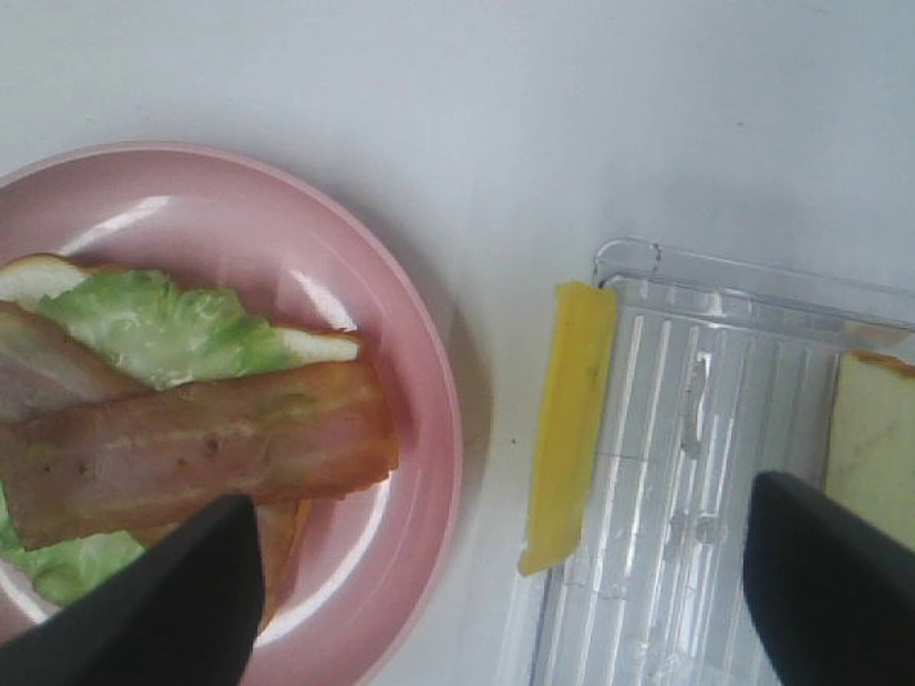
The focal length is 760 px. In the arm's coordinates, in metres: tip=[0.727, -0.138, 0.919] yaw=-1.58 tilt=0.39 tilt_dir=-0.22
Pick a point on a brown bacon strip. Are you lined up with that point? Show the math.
Brown bacon strip: at (291, 435)
Going straight down, the gripper lands at: (445, 435)
Offset right in the picture ≈ -0.051 m
Offset up in the picture ≈ 0.001 m
Picture right, in the arm's axes = (cos(yaw), sin(yaw)) = (cos(-1.58), sin(-1.58)) = (-0.009, -1.000)
Picture up, in the arm's axes = (-sin(yaw), cos(yaw)) = (1.000, -0.009)
Move = offset right × picture right + offset up × picture up = -0.051 × (-0.009, -1.000) + 0.001 × (1.000, -0.009) = (0.001, 0.051) m
New position = tip + move = (0.727, -0.138) + (0.001, 0.051) = (0.728, -0.087) m
Length of the move = √(0.001² + 0.051²) = 0.051 m
Lined up (within 0.02 m)? 0.051 ≥ 0.02, so no
